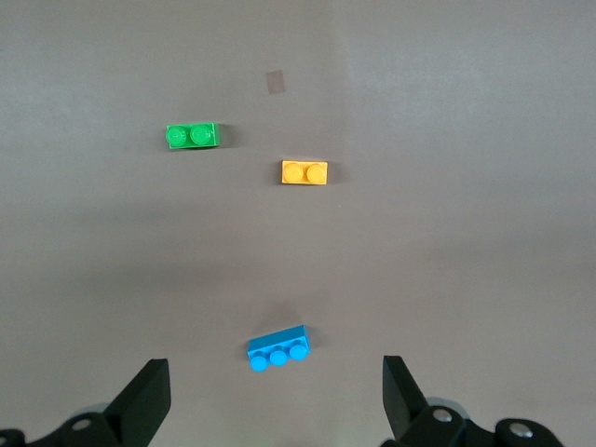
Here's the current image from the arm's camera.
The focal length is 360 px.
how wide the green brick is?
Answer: approximately 3.3 cm
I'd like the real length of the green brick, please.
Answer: approximately 6.8 cm
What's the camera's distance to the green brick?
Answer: approximately 47.4 cm
